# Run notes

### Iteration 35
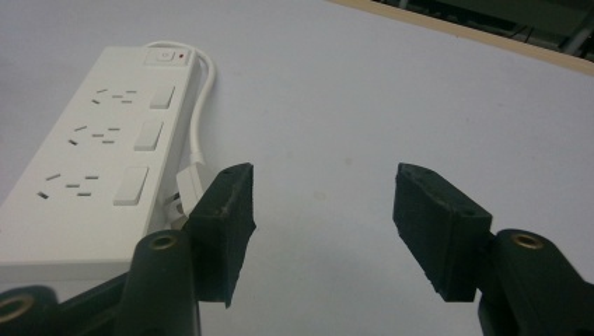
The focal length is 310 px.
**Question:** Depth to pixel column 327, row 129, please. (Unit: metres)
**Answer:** 0.271 meters


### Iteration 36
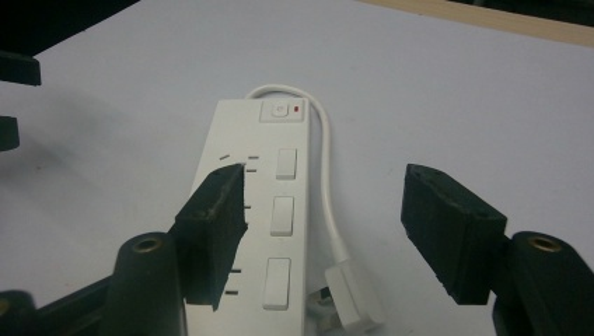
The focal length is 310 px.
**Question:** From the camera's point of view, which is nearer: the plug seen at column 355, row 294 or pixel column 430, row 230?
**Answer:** Pixel column 430, row 230

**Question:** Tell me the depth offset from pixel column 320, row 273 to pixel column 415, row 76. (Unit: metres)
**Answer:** 0.116 meters

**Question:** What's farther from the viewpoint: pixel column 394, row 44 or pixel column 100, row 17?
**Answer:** Pixel column 100, row 17

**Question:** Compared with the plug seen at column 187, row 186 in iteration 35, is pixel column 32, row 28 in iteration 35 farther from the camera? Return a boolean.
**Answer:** True

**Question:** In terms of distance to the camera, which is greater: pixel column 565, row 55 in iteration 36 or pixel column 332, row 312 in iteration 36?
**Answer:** Pixel column 565, row 55 in iteration 36


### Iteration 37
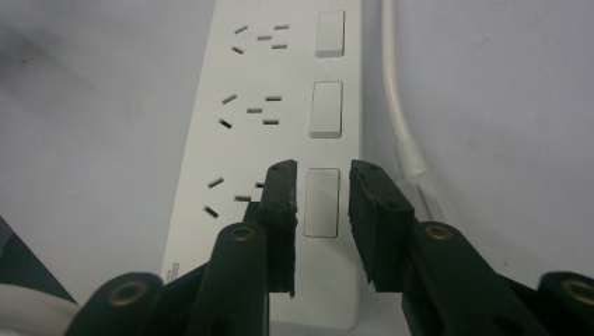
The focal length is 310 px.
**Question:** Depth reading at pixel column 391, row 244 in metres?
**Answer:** 0.074 meters

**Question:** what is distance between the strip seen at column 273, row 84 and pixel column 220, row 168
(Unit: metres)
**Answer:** 0.050 meters


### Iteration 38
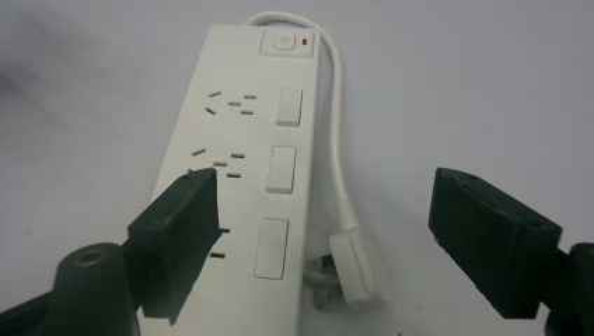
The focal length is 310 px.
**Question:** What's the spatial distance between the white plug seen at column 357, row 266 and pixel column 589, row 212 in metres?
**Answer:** 0.155 meters

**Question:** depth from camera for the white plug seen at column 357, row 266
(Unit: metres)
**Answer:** 0.136 meters


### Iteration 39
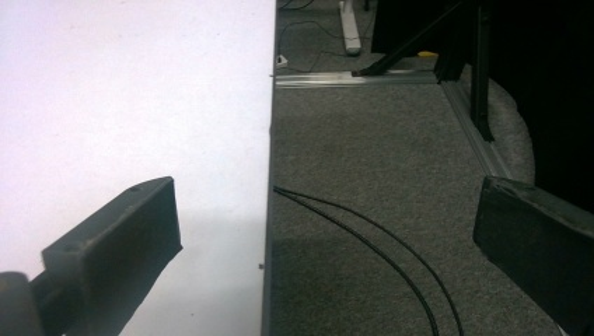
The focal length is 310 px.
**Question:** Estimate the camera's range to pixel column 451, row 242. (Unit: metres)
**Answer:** 0.776 meters

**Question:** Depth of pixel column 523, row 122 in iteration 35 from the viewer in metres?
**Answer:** 0.299 meters

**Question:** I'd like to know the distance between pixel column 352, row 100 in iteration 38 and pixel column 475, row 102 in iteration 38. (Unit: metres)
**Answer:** 0.090 meters

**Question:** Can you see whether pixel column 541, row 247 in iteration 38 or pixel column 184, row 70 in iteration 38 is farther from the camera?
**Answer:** Pixel column 184, row 70 in iteration 38

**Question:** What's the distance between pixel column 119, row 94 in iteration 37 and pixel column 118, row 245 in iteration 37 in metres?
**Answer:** 0.102 meters

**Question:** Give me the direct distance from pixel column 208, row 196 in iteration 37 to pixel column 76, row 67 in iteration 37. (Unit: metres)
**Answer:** 0.168 meters

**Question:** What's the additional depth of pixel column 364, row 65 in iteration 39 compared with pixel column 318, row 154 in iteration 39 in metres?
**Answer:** 0.270 meters

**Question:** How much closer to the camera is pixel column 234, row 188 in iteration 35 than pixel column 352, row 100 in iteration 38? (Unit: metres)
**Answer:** 0.140 meters

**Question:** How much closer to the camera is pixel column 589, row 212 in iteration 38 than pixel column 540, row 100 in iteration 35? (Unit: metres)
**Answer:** 0.144 meters

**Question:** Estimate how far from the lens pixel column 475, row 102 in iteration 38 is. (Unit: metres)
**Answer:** 0.221 meters

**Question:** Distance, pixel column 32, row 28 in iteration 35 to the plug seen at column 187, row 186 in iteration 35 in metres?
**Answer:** 0.327 meters

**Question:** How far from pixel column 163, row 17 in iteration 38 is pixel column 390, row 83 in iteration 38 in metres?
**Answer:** 0.210 meters

